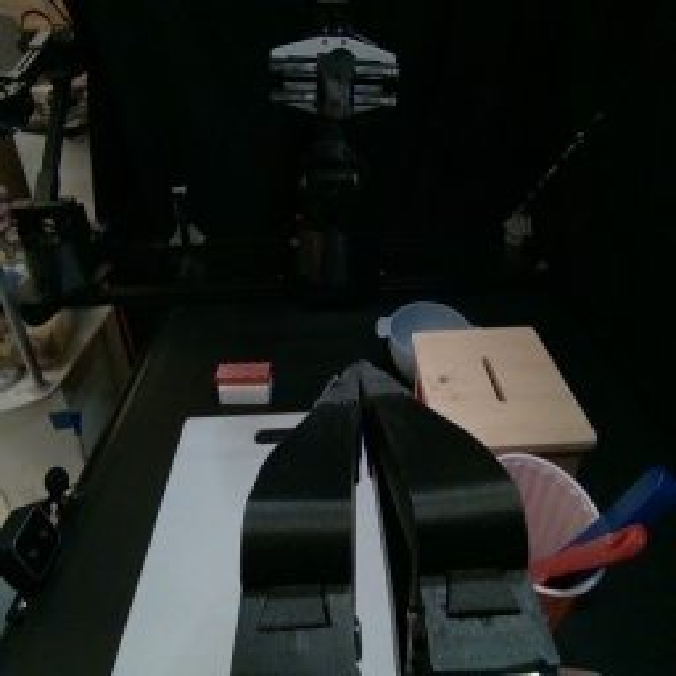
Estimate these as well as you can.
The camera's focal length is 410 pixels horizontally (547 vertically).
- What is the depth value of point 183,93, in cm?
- 80.2 cm.
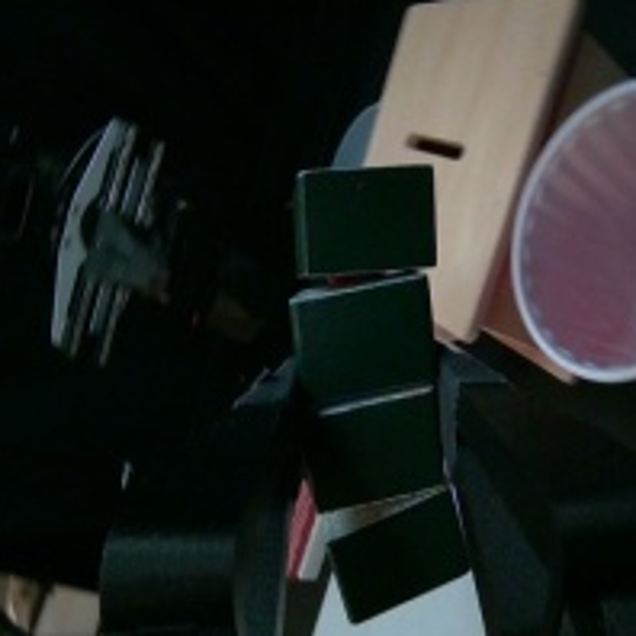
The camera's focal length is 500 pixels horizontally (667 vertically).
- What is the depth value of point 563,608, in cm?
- 7.1 cm.
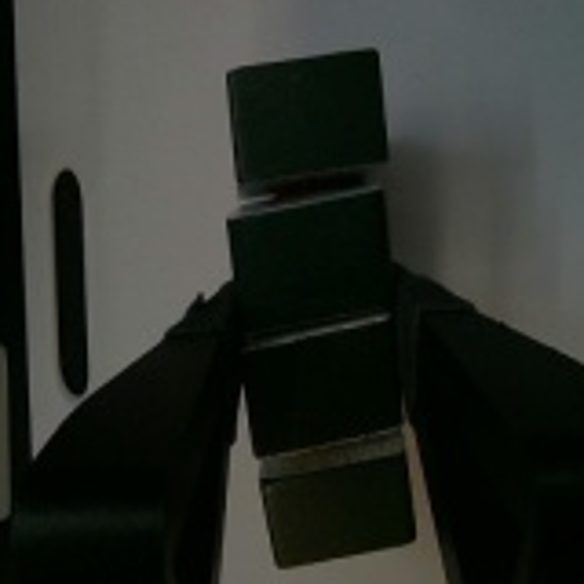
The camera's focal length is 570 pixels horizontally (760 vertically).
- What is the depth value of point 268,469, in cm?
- 13.5 cm.
